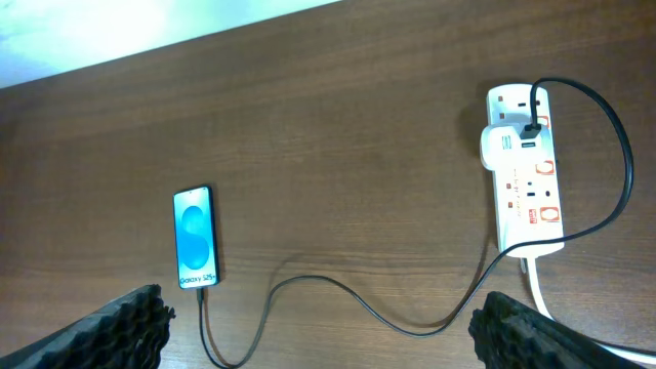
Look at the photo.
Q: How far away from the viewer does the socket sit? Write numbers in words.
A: fifteen inches
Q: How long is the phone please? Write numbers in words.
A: six inches
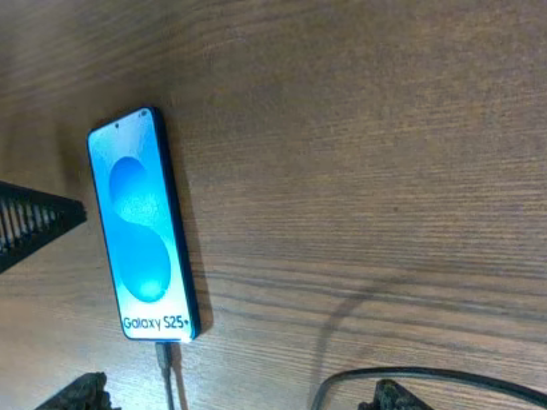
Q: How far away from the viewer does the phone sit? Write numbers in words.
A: twelve inches
